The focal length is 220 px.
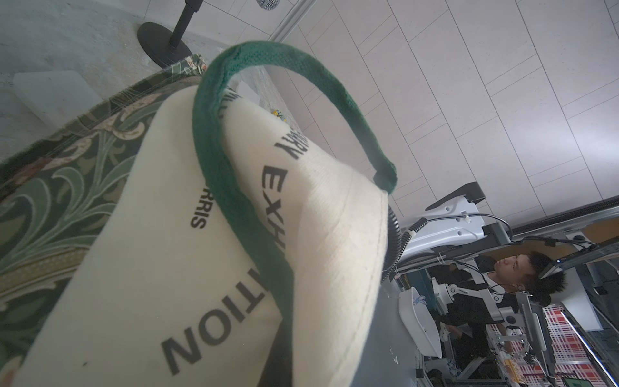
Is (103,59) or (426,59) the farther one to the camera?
(426,59)

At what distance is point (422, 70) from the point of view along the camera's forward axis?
0.710 metres

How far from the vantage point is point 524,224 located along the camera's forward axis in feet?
2.543

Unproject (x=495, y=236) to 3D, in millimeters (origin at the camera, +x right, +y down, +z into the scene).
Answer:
(270, 44, 299)

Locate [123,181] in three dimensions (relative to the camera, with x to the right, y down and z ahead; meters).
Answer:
(-0.096, -0.011, 0.117)

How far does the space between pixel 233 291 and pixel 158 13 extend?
0.659 meters

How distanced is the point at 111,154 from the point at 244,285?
0.354 feet

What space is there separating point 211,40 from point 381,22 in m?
0.539

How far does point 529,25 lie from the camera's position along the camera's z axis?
58.4 cm

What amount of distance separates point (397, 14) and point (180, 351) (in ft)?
2.998

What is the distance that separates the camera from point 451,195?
32.1cm

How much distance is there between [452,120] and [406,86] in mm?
191

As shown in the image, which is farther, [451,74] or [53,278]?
[451,74]

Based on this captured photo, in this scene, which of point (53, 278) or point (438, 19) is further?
point (438, 19)

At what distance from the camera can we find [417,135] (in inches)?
31.13

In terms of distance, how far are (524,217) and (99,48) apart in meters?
1.233

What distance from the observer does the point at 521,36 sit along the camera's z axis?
59.7 centimetres

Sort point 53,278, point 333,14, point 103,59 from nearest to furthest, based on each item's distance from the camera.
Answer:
1. point 53,278
2. point 103,59
3. point 333,14

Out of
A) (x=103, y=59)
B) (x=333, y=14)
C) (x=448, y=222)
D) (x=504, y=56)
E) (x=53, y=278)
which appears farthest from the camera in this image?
(x=333, y=14)

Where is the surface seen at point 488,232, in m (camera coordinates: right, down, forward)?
(0.265, 0.040, 0.304)

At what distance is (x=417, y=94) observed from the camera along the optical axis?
2.432 ft

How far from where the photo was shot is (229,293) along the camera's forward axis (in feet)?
0.321

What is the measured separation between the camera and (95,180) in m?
0.122
